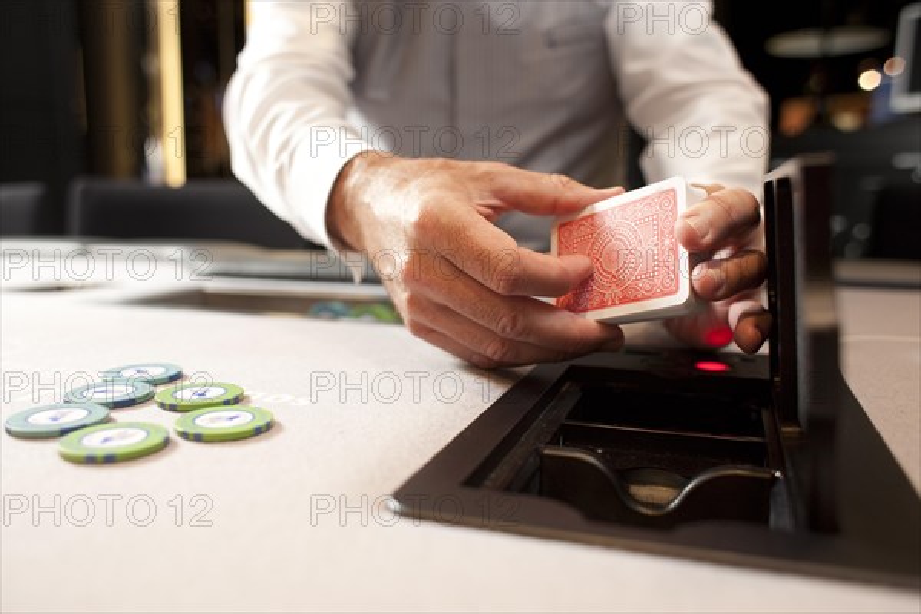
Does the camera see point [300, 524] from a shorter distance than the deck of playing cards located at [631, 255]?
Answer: Yes
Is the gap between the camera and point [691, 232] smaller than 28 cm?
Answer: No
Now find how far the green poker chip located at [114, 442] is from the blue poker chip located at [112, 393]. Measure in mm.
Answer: roughly 59 mm
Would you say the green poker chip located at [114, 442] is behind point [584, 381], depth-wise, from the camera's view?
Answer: No
